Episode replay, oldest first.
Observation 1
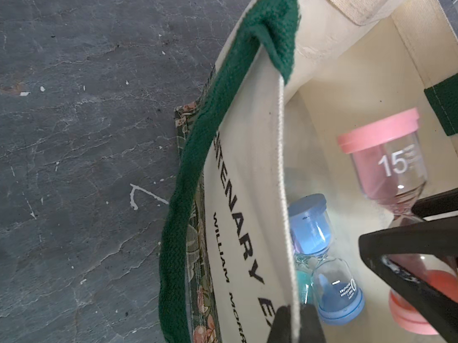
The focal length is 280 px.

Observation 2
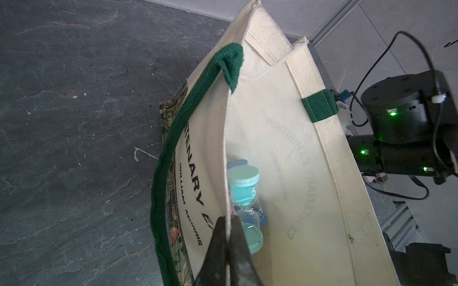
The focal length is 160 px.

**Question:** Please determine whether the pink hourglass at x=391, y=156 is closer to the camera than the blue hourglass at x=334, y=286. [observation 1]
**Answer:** Yes

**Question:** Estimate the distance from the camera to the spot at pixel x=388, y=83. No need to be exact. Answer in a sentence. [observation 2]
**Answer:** From the lens, the spot at pixel x=388, y=83 is about 8 inches away.

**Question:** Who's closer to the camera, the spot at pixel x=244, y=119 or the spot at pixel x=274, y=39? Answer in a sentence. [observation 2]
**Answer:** Of the spot at pixel x=244, y=119 and the spot at pixel x=274, y=39, the shallower in depth is the spot at pixel x=274, y=39.

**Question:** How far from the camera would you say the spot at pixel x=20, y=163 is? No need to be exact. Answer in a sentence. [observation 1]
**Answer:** The z-distance from the camera to the spot at pixel x=20, y=163 is 12 inches.

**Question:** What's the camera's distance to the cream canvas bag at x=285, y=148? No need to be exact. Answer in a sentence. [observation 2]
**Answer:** The cream canvas bag at x=285, y=148 has a depth from the camera of 10 inches.

